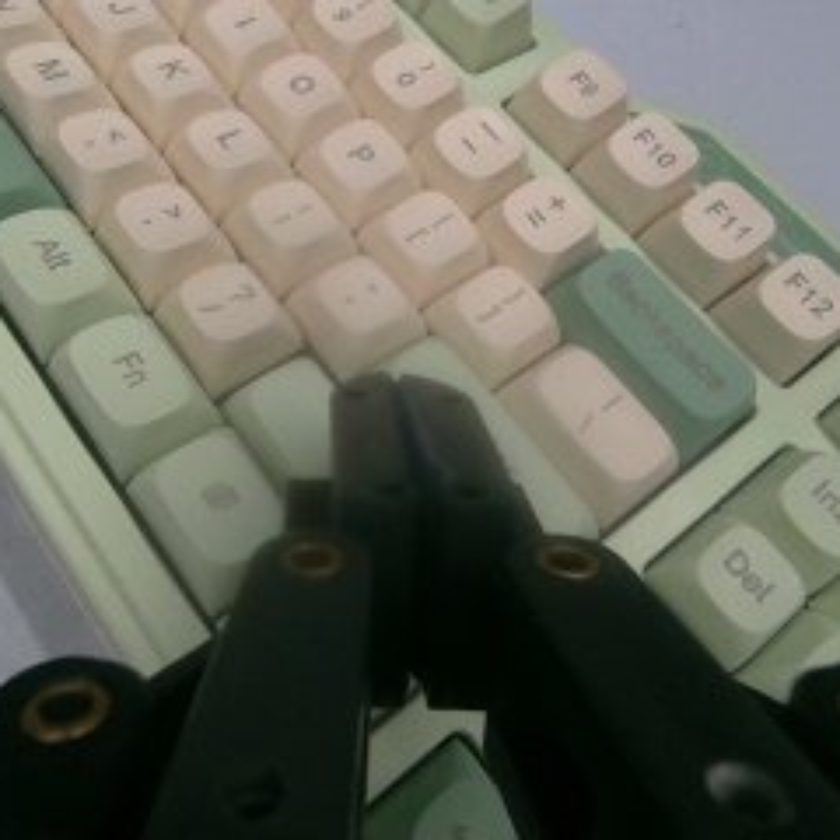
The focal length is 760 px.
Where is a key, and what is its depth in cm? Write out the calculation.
Position in the image: (362, 316)
Edge pixels: (325, 269), (385, 360)
Size in the image = sqrt((385 - 325)^2 + (360 - 269)^2) = 109 px
Real size: about 1.8 cm
Distance from the camera = focal length * real size / size in the image = 760 * 1.8 / 109 = 12.6 cm
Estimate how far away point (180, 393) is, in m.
0.11
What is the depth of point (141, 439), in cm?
10.7
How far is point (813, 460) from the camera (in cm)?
11.7
